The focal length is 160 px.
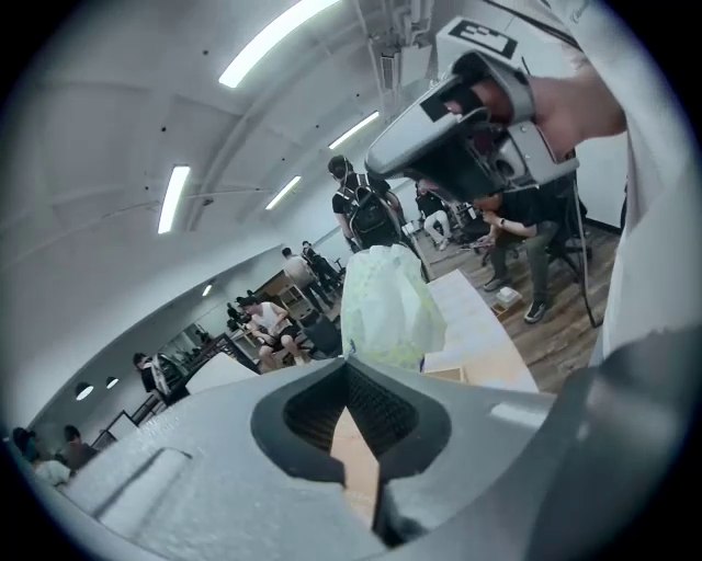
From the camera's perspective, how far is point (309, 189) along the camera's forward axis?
4579mm

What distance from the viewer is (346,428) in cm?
36.7

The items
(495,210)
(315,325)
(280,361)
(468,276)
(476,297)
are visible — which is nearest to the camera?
(476,297)

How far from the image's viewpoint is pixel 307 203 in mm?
4780

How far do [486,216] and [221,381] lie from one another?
1640 mm

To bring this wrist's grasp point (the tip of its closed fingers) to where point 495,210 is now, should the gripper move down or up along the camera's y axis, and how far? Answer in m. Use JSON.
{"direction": "up", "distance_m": 0.533}

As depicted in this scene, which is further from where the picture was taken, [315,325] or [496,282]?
[496,282]

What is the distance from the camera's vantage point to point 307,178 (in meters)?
4.357

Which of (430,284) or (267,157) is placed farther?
(267,157)

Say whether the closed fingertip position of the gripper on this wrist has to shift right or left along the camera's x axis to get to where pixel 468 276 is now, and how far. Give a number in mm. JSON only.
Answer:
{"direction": "right", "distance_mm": 1469}

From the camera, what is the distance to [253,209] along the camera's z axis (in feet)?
13.126

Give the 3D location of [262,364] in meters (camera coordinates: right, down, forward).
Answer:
(-1.655, 1.696, 2.834)

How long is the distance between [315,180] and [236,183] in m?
2.288

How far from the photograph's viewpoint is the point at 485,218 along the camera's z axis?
0.962 m

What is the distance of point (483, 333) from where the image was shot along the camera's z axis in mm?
366

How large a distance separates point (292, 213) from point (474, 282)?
514.3 centimetres

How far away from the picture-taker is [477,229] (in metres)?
1.476

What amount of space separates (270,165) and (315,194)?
1704mm

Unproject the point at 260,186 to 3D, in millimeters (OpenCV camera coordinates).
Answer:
(-2172, -2304, 3575)

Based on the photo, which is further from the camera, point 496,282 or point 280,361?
point 280,361

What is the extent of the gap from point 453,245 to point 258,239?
5.019 m

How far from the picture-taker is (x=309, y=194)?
4655 millimetres

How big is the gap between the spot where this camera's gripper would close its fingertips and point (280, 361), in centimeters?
298.6

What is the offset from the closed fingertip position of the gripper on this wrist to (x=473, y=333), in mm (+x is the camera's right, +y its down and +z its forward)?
(348, 104, 279)

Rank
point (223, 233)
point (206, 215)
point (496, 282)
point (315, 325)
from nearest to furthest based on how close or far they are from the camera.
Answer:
1. point (315, 325)
2. point (496, 282)
3. point (206, 215)
4. point (223, 233)

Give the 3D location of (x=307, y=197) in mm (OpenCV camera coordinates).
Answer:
(-1206, -2474, 4709)

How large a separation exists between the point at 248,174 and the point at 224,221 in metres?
1.637
